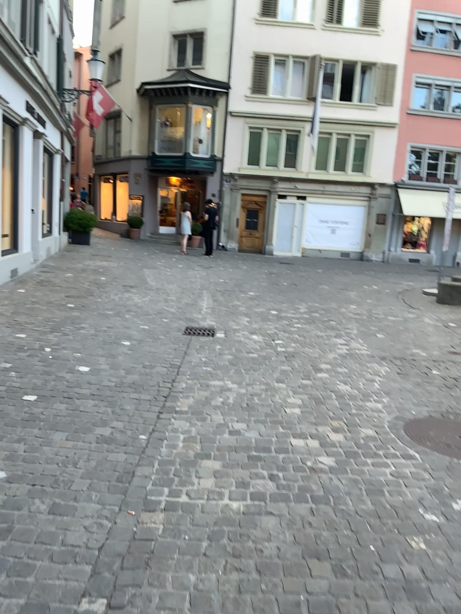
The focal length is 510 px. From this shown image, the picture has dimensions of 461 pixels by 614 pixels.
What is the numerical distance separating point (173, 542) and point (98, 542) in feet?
0.98

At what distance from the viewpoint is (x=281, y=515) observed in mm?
2350

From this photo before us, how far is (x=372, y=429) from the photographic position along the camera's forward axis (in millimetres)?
3406

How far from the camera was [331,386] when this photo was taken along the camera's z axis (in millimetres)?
4223

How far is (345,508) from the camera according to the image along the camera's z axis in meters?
2.44

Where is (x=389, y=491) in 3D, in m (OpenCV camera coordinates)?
(0.81, 0.98, 2.62)

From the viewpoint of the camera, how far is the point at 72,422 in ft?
10.4

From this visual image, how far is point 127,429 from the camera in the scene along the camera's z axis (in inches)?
124

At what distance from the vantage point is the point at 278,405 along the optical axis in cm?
375

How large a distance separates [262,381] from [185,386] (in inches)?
25.9

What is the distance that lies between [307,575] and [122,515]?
2.74 feet

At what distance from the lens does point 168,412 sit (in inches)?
137

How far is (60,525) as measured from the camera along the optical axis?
216 cm

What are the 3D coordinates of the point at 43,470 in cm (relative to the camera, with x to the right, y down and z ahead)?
(-94, 86, 259)

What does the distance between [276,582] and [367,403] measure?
219 cm

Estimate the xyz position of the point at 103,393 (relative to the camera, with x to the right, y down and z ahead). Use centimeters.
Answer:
(-91, 67, 371)

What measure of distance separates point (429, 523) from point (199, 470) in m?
1.15
